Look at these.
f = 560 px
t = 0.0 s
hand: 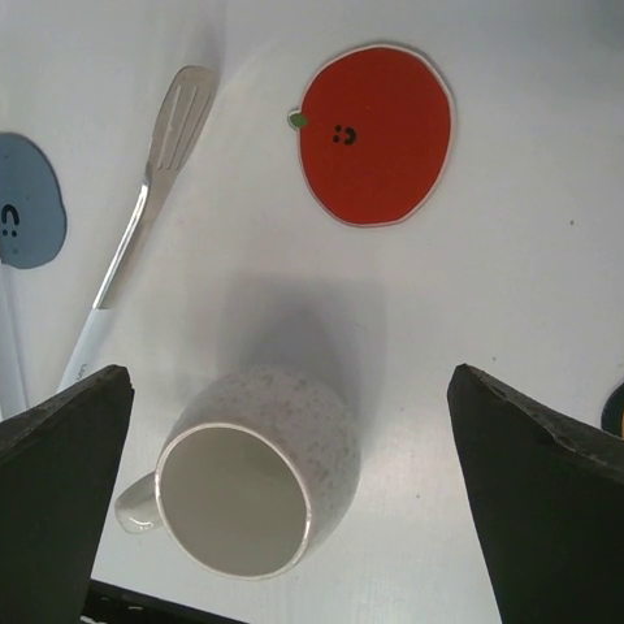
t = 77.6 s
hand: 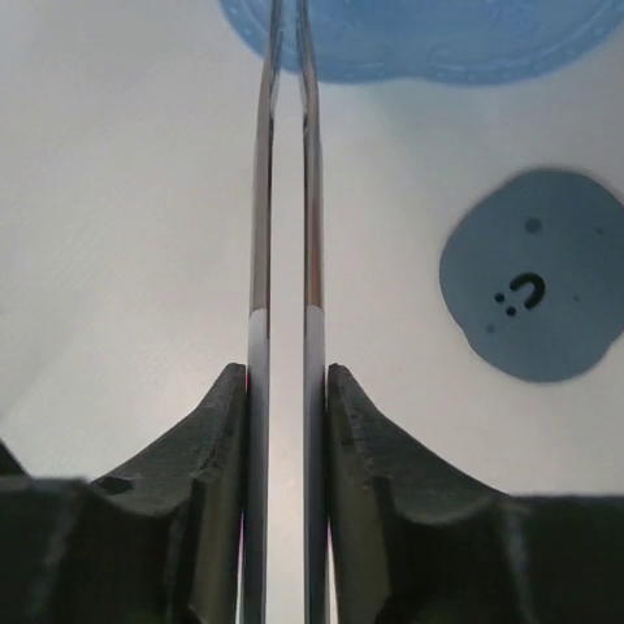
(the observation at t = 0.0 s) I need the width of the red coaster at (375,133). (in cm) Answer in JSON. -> {"answer_cm": 7.9}
